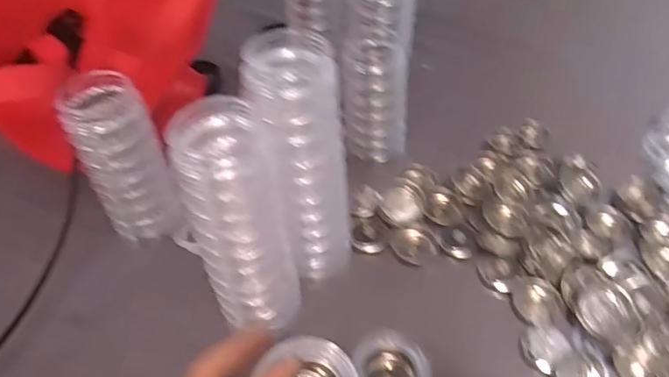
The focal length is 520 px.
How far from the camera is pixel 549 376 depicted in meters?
0.430

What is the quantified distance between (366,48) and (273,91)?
20.9 cm

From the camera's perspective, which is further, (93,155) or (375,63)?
(375,63)

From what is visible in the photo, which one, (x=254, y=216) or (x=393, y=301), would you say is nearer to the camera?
(x=254, y=216)

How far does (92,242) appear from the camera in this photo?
512 mm

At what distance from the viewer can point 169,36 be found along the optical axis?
0.493 metres

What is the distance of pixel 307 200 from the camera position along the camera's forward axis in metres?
0.427

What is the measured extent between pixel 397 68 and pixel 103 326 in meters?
0.371

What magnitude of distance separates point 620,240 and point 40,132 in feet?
1.841

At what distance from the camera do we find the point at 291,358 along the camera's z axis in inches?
10.99

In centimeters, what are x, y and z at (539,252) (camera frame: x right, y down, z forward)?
(19.2, 6.0, 47.8)

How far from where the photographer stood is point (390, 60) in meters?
0.534

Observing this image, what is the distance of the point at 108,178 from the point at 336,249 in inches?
8.48

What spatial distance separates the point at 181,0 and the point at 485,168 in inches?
14.44

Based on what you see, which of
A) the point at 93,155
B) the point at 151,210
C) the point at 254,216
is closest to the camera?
the point at 254,216

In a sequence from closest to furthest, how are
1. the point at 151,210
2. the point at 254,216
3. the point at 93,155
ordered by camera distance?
the point at 254,216, the point at 93,155, the point at 151,210

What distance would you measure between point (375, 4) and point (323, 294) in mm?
315

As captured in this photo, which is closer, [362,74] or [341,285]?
[341,285]

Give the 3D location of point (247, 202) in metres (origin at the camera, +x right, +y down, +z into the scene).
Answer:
(-0.059, 0.010, 0.356)

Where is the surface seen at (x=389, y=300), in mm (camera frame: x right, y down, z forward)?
(52, 105, 489)

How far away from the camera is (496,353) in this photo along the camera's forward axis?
45.3cm

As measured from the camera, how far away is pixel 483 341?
18.19 inches

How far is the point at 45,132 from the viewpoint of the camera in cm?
45.9
